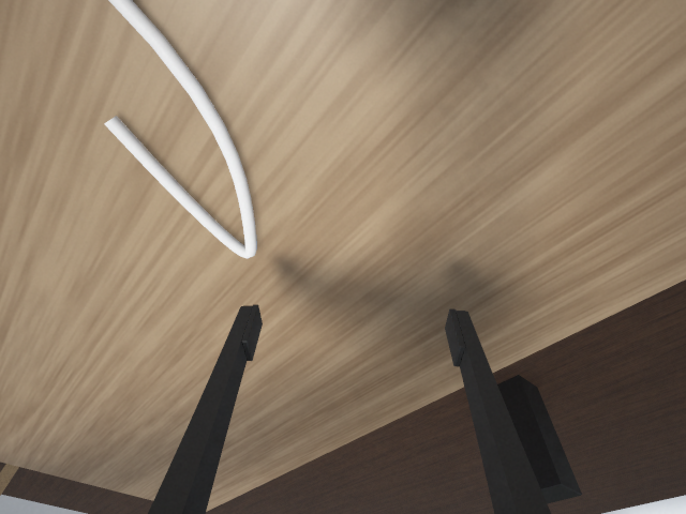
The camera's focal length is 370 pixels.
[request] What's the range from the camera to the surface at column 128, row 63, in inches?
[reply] 4.9in
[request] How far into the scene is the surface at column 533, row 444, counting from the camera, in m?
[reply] 1.630m
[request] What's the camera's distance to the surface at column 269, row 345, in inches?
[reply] 8.9in
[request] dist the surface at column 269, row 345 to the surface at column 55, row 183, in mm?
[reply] 135mm
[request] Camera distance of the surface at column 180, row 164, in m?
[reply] 0.149m
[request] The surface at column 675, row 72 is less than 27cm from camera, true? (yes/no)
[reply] yes
